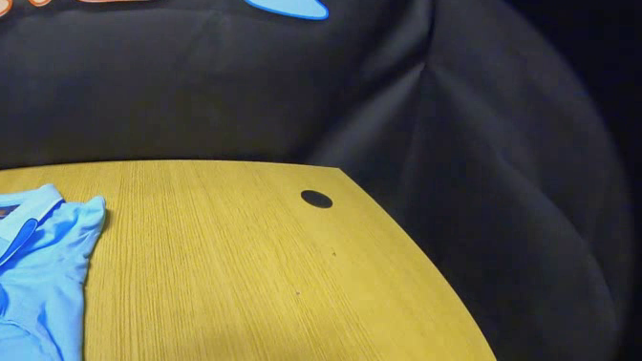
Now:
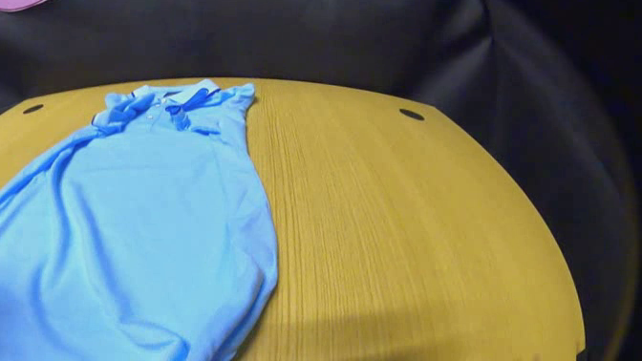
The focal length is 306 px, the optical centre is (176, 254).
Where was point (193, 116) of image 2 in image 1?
[13, 276]
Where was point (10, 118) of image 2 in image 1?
out of view
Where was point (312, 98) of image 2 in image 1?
[187, 202]
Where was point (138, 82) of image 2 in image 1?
out of view
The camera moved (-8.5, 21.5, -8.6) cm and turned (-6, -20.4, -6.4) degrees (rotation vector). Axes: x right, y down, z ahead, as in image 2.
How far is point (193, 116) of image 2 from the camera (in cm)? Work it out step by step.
In image 1: (13, 276)
Lens distortion: too large to triangulate
Depth by eye ~ 41.4 cm
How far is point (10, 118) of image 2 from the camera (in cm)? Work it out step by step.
In image 1: out of view, so can't triangulate
Depth by eye ~ 60.1 cm
